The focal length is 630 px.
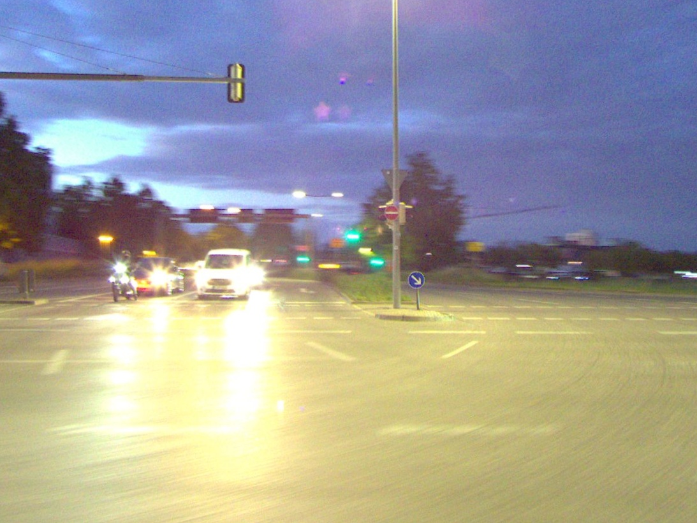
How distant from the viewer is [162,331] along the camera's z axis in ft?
41.2

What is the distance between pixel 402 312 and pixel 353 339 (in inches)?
175

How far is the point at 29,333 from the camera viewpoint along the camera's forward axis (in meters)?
12.1

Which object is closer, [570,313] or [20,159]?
[570,313]

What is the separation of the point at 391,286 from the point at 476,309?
4635 mm

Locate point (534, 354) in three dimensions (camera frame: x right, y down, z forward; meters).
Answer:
(2.90, 1.39, 10.02)

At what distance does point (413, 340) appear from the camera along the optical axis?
1145cm

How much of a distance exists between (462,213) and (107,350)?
47.6 meters

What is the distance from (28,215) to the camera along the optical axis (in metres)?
45.8

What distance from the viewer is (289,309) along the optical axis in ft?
59.1

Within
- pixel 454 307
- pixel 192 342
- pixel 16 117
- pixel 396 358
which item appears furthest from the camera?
pixel 16 117

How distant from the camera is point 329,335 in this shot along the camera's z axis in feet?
39.8

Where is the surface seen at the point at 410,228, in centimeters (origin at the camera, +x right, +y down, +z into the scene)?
(545, -283, 5604)

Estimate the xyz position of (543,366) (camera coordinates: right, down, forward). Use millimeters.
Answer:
(2740, 1418, 9020)

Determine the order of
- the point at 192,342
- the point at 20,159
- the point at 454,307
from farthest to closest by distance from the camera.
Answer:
the point at 20,159 → the point at 454,307 → the point at 192,342

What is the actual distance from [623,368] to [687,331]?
524cm

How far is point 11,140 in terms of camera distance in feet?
135

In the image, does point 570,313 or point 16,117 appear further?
point 16,117

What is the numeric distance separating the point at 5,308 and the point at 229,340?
31.4 ft

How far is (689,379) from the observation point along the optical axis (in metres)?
8.19

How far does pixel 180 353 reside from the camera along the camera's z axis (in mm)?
10109

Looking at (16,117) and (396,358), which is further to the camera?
(16,117)

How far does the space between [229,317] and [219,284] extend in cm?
671
